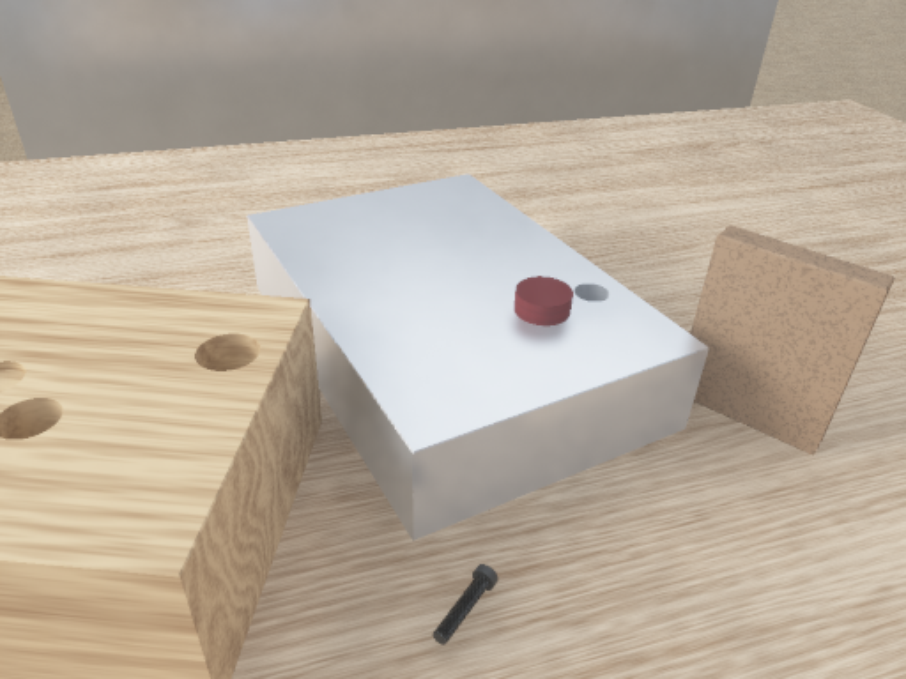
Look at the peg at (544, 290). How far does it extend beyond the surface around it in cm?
1.1
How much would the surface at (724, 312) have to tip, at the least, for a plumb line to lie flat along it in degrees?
0
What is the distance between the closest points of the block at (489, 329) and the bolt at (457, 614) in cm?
2.6
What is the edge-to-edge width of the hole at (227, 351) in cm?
2.4
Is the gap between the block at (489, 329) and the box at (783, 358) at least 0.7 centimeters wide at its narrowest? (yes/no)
yes
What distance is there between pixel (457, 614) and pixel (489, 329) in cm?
12.5
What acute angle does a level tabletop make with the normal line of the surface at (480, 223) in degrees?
90
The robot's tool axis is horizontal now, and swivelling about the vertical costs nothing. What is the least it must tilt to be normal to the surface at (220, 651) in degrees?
0
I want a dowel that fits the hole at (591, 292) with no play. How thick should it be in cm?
1.7
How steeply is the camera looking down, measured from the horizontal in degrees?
35
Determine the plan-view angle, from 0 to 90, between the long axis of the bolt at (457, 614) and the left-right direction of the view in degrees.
57
